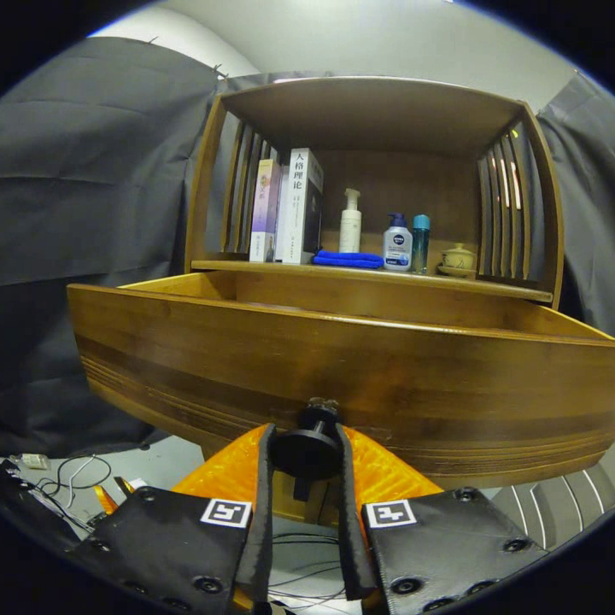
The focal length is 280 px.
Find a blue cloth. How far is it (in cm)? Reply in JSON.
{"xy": [341, 259], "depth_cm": 52.5}
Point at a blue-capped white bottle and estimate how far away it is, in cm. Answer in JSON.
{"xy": [397, 236], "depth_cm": 54.5}
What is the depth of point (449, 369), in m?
0.146
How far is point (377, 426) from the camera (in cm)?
16.3
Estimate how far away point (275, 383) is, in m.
0.170
